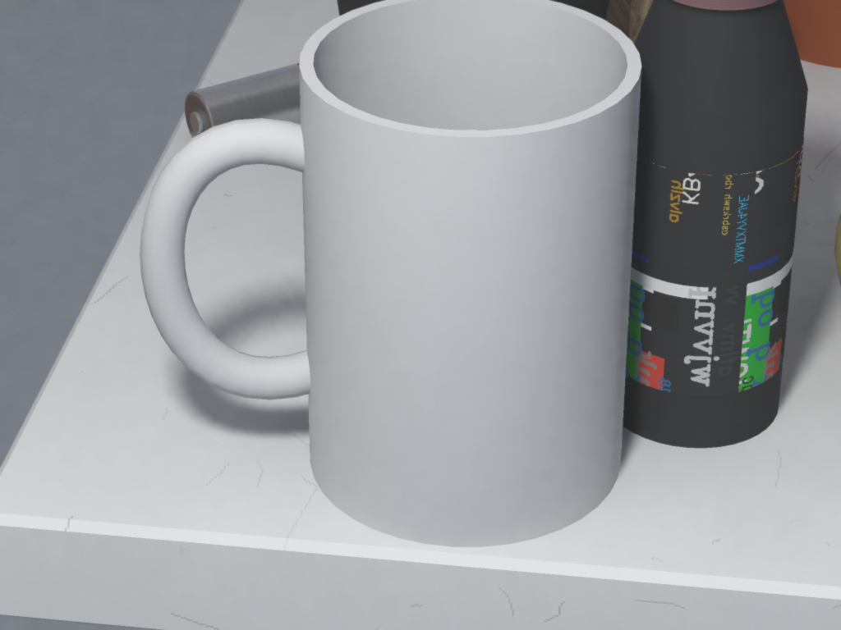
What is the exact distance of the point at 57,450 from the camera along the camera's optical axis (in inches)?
22.72

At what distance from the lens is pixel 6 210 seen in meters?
2.412

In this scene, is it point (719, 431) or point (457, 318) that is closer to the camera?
point (457, 318)

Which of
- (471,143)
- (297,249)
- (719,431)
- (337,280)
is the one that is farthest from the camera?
(297,249)

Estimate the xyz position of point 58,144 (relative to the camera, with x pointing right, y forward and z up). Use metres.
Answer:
(-0.379, 2.535, 0.178)

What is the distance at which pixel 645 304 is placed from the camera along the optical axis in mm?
564

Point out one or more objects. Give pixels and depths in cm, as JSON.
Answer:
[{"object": "mug", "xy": [442, 263], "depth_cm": 50.7}]

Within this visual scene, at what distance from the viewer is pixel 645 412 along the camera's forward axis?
57.8 cm

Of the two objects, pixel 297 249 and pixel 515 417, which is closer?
pixel 515 417

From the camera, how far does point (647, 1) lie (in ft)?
2.302

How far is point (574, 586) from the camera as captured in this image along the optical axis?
540 millimetres

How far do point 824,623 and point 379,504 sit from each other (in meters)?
0.102

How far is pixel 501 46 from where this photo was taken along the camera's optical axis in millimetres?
557

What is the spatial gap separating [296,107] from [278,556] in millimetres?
201

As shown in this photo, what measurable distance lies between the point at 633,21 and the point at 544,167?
21.7 cm

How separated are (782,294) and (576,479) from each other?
2.69 inches

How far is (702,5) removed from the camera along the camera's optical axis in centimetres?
52.7

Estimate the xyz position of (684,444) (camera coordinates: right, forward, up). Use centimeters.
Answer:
(6.3, 57.8, -3.1)
